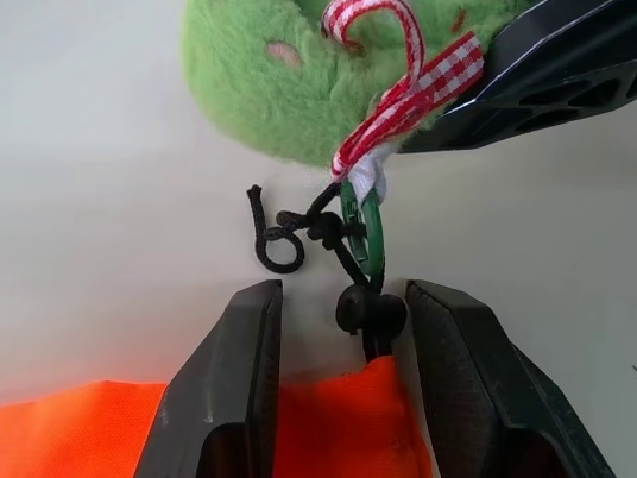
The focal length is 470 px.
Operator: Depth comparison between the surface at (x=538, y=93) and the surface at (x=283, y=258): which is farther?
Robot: the surface at (x=283, y=258)
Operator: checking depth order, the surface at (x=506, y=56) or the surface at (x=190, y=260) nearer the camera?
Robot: the surface at (x=506, y=56)
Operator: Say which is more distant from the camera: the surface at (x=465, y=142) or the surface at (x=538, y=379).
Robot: the surface at (x=465, y=142)
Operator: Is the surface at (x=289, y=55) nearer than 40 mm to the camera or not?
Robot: no
